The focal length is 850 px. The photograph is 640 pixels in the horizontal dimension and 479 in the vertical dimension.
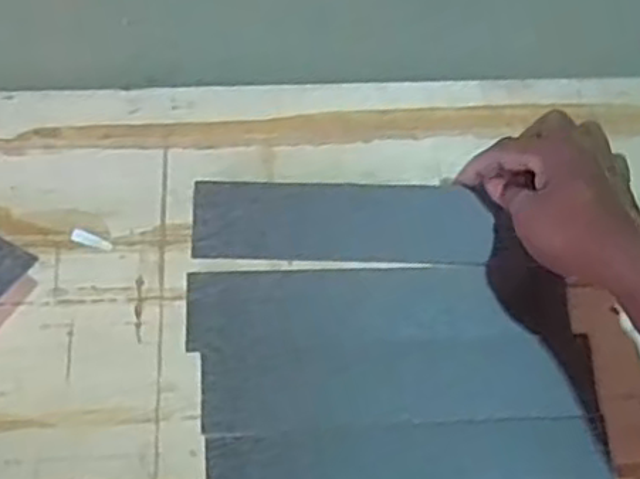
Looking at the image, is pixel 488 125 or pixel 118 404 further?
pixel 488 125

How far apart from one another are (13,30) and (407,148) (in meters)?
0.324

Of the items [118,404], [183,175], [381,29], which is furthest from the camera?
[381,29]

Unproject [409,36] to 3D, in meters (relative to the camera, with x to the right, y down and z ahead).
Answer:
(0.075, -0.169, 0.713)

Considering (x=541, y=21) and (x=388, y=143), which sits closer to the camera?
(x=388, y=143)

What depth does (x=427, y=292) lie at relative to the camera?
57.4cm

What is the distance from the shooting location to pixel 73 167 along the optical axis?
0.615m

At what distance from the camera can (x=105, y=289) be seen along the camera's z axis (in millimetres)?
576

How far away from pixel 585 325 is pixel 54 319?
35.6 cm

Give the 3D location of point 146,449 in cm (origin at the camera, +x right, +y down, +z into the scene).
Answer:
(-11.0, 13.4, 53.2)

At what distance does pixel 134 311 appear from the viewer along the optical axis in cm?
57.1

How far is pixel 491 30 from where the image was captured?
715mm

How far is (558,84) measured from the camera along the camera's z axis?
2.135ft

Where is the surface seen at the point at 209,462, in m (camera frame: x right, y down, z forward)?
(-0.070, 0.141, 0.527)

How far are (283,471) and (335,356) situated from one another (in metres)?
0.082

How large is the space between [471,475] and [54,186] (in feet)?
1.151

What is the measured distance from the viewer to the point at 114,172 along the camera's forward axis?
61.2 centimetres

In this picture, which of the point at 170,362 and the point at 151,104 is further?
the point at 151,104

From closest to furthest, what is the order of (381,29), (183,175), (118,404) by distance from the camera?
(118,404) < (183,175) < (381,29)

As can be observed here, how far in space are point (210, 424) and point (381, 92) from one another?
0.273m

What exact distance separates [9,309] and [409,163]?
294mm

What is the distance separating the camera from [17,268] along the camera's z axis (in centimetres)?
55.5

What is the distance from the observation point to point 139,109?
63.6cm
